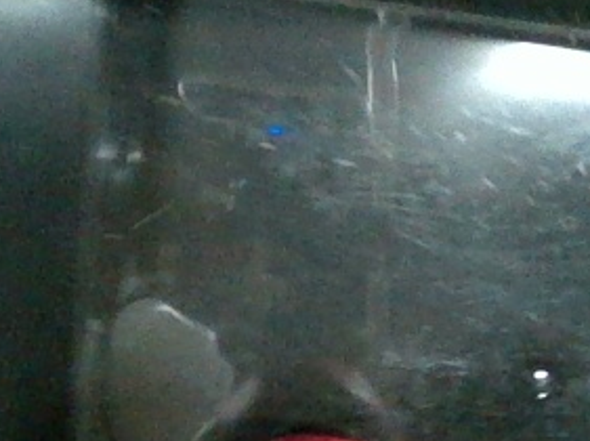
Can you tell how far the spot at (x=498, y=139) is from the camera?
25.1 cm
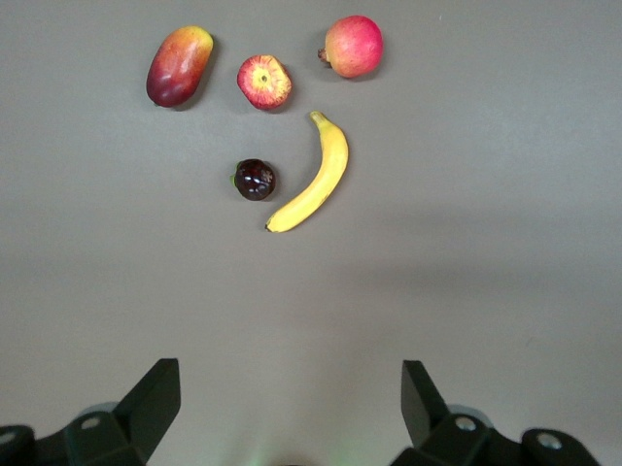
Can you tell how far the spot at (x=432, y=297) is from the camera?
61.4 cm
